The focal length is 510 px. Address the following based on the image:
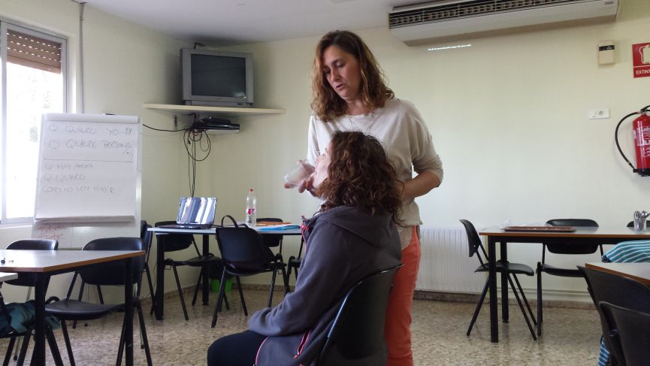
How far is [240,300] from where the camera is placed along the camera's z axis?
494 cm

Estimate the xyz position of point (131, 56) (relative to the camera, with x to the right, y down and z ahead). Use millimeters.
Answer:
(-1844, -1201, 4875)

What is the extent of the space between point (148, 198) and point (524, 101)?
3653 mm

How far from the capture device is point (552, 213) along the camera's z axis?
4543 mm

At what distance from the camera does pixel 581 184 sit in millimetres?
4457

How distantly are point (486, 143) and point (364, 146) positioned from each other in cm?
370

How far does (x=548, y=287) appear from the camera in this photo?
4527 millimetres

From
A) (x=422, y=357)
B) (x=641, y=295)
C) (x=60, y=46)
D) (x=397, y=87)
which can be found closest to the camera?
(x=641, y=295)

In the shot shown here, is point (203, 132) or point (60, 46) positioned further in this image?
point (203, 132)

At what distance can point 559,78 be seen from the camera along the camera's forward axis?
4535 millimetres

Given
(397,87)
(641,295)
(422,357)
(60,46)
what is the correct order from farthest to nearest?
(397,87) > (60,46) > (422,357) > (641,295)

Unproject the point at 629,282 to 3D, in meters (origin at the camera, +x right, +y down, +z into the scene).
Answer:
(0.73, 0.24, 1.23)

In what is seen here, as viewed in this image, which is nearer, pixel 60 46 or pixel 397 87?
pixel 60 46

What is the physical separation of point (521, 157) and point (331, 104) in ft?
11.6

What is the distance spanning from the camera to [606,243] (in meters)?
3.18

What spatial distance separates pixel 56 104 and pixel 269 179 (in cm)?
220

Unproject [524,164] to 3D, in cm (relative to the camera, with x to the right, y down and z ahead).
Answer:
(181, -17, 463)

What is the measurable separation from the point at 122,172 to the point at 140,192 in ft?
0.68

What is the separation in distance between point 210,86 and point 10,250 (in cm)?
285

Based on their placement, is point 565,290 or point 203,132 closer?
point 565,290

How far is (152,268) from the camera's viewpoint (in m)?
4.96

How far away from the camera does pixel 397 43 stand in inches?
199

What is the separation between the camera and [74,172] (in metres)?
3.89
